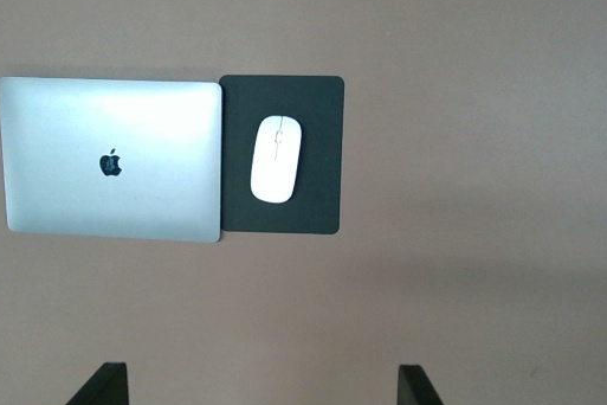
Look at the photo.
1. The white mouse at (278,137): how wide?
5.8 cm
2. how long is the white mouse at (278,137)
11.1 cm
